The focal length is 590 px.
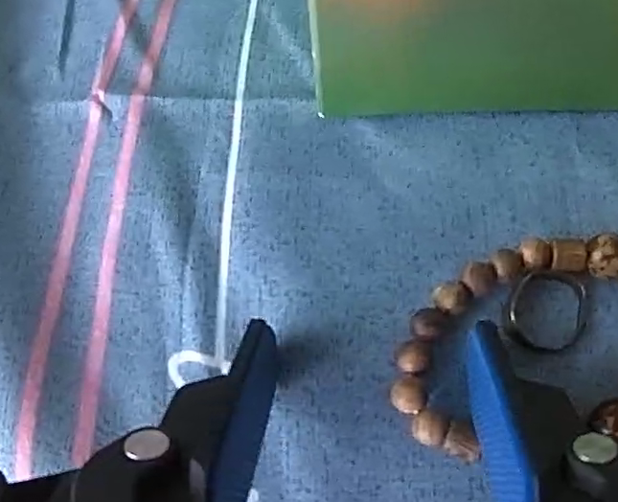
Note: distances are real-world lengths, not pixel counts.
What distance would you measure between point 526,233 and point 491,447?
0.063m

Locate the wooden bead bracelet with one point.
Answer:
[546,336]

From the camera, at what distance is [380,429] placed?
12.4cm

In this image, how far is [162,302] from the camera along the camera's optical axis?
14.0 centimetres

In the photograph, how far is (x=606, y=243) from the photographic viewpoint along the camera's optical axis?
0.129 m

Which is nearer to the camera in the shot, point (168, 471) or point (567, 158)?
point (168, 471)

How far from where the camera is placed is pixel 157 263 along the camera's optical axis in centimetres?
14.5

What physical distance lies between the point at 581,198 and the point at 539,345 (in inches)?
1.70

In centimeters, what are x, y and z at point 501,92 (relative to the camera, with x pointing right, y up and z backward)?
(5.1, 4.2, -14.7)

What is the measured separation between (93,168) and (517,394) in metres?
0.126

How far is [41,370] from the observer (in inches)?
5.23

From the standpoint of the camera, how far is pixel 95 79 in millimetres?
175

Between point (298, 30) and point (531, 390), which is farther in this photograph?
point (298, 30)

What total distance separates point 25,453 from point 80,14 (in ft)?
0.492

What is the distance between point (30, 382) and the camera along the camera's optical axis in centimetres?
13.1

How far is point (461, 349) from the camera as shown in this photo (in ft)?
0.426

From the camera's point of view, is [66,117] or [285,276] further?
[66,117]

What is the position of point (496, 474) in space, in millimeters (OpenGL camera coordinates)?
(30, -38, -91)
